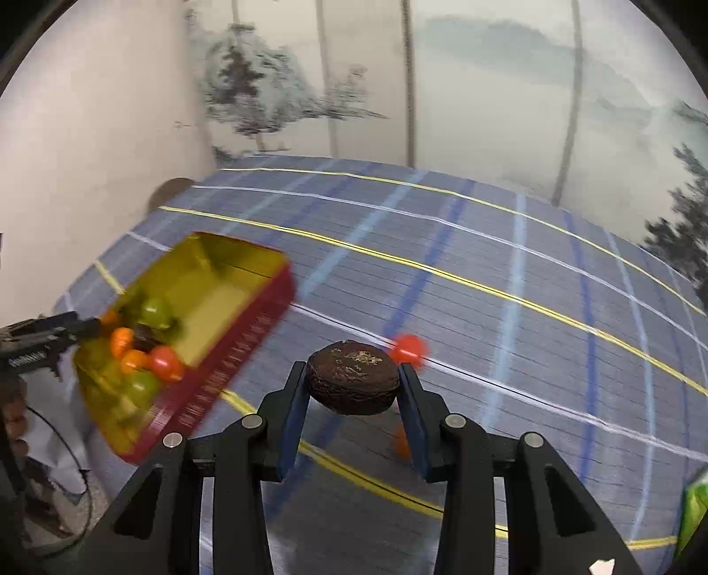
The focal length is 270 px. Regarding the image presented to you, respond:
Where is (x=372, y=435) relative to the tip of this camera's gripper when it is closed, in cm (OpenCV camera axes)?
(1.3, 5.9, 4.7)

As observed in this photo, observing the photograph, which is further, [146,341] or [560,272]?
[560,272]

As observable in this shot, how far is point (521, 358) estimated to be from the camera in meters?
0.205

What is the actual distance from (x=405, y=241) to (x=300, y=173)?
0.338m

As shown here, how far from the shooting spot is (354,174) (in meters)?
0.502

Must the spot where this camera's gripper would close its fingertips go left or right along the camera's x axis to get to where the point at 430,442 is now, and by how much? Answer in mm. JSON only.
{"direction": "right", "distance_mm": 22}

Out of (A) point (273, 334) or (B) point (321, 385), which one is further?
(A) point (273, 334)

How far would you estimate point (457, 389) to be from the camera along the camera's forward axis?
19.4 centimetres

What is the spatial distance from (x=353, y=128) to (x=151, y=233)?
85.8cm

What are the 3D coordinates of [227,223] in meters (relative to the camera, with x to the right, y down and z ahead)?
(-0.210, -0.129, 0.410)

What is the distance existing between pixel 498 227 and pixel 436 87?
22.53 inches

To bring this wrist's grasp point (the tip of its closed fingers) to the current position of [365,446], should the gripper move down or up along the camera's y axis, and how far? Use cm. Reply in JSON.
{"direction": "down", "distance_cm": 6.6}

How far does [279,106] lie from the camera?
1067 mm

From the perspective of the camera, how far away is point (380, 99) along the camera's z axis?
0.747 metres

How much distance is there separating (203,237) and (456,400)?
1.092 ft

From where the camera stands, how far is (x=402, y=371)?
110 millimetres

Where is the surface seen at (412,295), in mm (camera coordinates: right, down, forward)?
(60, -5, 267)

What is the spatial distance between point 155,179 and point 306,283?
1718 mm

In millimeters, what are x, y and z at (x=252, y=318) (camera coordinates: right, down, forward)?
(-83, 15, 214)

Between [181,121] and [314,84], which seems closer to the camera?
[314,84]

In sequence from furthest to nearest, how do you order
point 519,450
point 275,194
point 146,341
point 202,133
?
point 202,133 → point 275,194 → point 146,341 → point 519,450

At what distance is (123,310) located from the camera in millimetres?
236

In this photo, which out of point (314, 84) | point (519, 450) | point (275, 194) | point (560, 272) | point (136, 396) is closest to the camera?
point (519, 450)

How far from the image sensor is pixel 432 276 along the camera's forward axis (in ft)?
0.930

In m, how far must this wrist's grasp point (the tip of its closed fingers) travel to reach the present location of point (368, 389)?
0.028

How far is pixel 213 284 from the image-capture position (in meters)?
0.300

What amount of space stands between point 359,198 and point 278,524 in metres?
0.434
